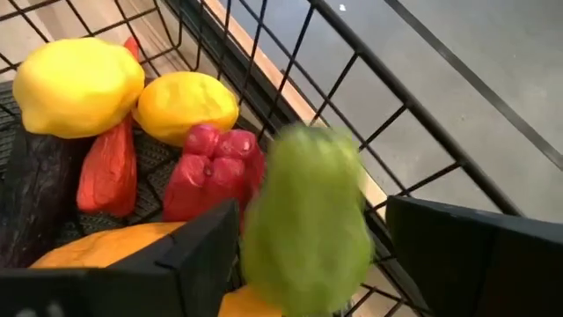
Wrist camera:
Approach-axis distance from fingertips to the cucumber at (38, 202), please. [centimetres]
5.1 centimetres
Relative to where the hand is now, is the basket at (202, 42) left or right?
Left
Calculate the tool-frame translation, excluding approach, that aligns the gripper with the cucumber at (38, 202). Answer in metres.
0.157 metres left, then 0.027 metres down
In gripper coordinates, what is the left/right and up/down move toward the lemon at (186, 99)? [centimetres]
7.4 centimetres left, then 2.7 centimetres up
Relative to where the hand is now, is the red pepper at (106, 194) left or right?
Left
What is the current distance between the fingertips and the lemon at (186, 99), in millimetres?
117 millimetres
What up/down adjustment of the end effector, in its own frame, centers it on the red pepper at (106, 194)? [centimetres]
2.4 centimetres down
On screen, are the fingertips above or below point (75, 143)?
Below
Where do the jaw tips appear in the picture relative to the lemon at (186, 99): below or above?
Below
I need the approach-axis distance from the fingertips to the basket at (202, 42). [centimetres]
16.8 centimetres
